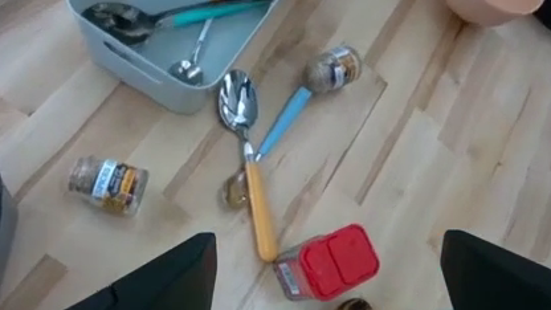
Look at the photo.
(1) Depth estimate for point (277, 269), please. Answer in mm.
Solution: 400mm
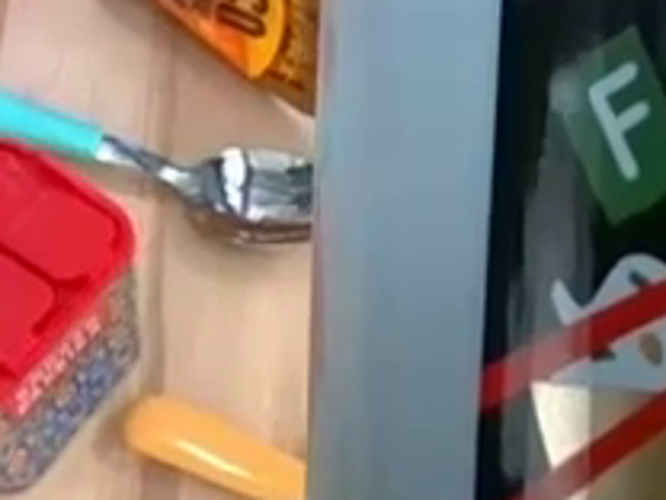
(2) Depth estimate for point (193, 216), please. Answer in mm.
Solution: 367mm
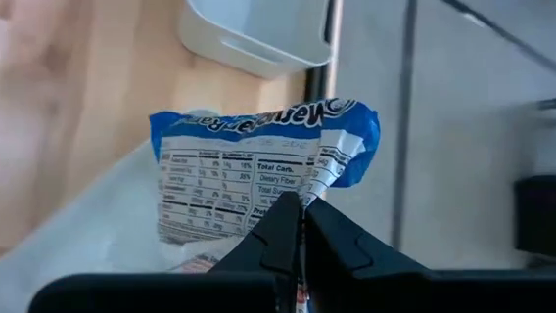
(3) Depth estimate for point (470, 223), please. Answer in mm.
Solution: 1897mm
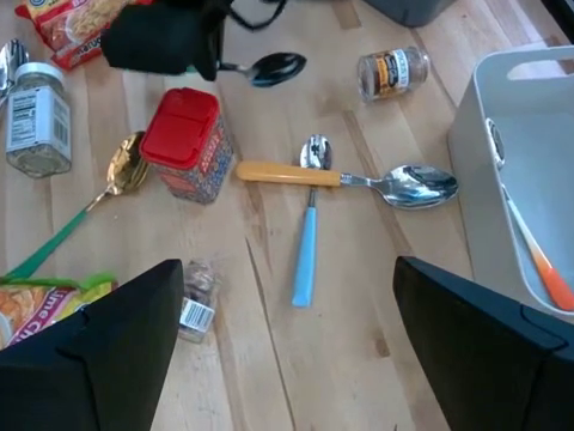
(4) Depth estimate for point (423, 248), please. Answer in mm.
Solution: 336mm
